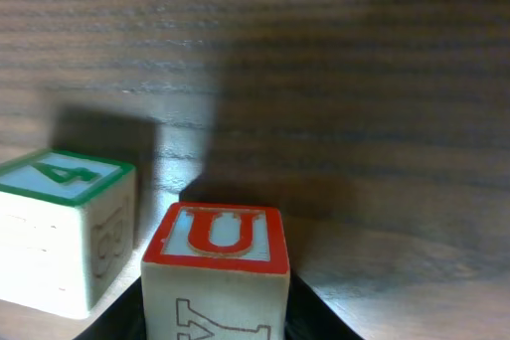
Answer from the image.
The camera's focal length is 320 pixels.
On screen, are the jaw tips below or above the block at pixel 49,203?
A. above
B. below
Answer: B. below
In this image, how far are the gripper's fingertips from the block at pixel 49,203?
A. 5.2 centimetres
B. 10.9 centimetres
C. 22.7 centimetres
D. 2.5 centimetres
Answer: A. 5.2 centimetres
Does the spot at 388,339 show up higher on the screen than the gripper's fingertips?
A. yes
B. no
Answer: B. no
